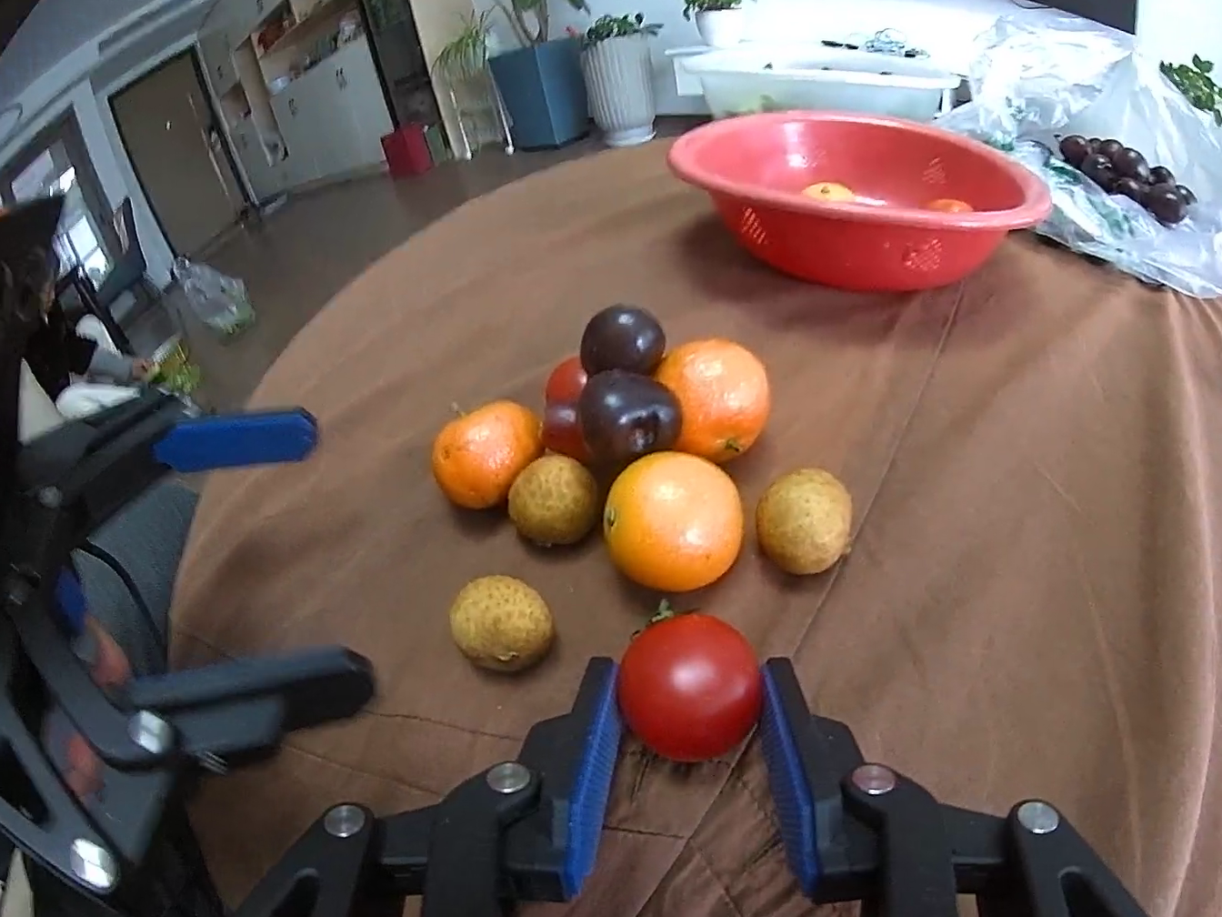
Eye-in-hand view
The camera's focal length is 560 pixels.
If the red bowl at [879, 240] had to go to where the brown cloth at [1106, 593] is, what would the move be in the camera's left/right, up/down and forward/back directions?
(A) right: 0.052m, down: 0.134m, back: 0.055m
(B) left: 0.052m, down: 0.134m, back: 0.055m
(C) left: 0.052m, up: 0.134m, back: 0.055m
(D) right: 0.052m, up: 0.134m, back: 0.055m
A

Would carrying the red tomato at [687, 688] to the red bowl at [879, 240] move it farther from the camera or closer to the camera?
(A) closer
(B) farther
B

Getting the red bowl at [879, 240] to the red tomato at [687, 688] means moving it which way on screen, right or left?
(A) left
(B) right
A

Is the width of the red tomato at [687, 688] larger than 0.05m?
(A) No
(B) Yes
A

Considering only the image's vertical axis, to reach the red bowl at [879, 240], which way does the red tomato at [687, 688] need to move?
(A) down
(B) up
B

